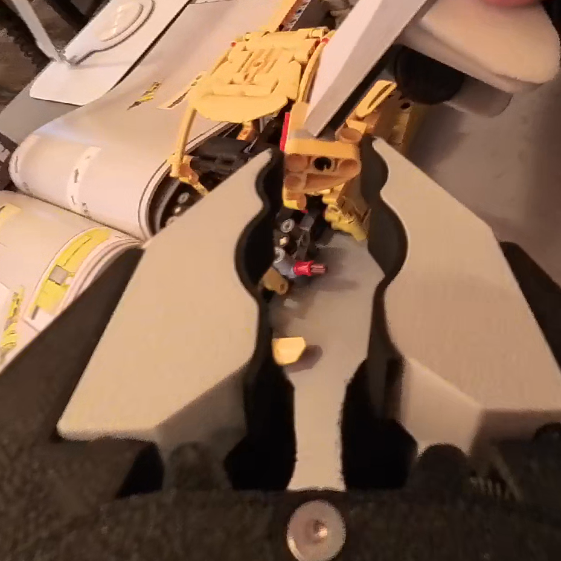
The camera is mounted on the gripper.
Q: What's the camera depth reading for pixel [305, 555]? (Unit: inches) Format: JSON
A: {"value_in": 2.1}
Q: What's the camera depth reading for pixel [551, 374]? (Unit: inches) Format: JSON
A: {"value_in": 2.8}
Q: What's the camera depth reading for pixel [497, 49]? (Unit: inches) Format: JSON
A: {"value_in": 4.9}
Q: What's the camera depth reading for pixel [327, 256]? (Unit: inches) Format: JSON
A: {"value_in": 9.6}
